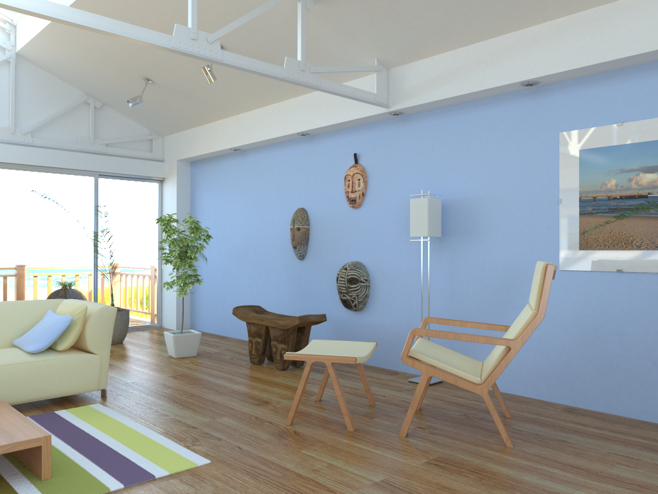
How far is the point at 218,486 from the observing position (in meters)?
2.51

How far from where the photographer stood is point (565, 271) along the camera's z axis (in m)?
3.87

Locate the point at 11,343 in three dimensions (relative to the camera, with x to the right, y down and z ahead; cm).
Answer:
(-229, 70, 412)

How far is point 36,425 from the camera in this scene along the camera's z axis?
2696 millimetres

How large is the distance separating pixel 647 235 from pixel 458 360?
4.55 feet

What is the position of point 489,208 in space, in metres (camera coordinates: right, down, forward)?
(1.21, -0.29, 4.29)

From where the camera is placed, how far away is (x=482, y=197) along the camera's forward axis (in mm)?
4329

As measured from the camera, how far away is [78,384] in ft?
12.6

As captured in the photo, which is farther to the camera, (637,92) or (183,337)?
(183,337)

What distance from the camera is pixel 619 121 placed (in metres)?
3.62

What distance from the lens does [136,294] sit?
24.4ft

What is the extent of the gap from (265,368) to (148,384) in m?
1.02

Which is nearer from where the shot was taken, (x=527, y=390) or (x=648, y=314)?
(x=648, y=314)

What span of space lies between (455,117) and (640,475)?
9.29ft

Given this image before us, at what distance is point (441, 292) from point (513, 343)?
1.59 m

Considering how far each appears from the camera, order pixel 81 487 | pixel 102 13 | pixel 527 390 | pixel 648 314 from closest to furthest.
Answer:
pixel 81 487, pixel 648 314, pixel 527 390, pixel 102 13

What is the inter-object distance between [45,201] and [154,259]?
1543 millimetres

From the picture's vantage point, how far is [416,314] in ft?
15.7

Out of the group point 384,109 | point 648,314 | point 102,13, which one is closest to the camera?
point 648,314

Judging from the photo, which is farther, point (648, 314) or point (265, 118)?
point (265, 118)

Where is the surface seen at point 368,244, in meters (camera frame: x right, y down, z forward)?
(0.36, -0.02, 5.19)

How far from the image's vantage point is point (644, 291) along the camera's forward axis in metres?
3.50

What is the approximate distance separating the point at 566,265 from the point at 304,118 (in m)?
2.86
